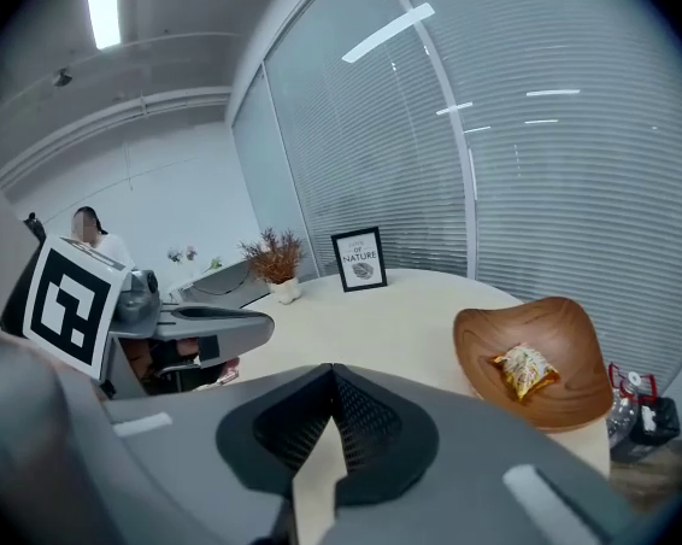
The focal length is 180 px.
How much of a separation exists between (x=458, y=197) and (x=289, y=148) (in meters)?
1.126

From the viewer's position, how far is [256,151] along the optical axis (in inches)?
58.00

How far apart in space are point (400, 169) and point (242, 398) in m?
0.832

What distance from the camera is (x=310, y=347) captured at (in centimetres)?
39.2

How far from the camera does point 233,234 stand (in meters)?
1.915

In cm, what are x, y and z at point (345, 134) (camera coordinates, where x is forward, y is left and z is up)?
(78.4, -2.2, 68.6)

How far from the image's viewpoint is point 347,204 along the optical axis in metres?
0.968

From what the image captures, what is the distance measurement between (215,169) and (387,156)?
209.1 centimetres

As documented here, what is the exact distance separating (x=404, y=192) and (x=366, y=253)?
363 mm

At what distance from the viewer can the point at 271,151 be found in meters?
1.279

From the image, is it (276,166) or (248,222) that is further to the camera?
(248,222)

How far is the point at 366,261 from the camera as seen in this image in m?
0.579

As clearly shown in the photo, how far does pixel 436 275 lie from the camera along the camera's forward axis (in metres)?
0.583

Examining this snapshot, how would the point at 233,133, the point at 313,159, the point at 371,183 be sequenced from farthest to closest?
the point at 233,133 → the point at 313,159 → the point at 371,183

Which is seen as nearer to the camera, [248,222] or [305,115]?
[305,115]

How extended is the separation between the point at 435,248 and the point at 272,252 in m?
0.631

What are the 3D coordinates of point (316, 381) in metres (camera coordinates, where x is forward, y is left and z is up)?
(0.085, 0.013, -0.057)

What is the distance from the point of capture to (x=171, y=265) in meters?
1.500

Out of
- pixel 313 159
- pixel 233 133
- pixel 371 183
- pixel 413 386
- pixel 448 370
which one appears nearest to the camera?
pixel 413 386

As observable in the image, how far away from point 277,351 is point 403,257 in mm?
683

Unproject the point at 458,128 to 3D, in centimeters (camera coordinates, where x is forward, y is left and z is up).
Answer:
(44.3, -38.1, 47.0)

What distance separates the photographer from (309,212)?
1253 millimetres
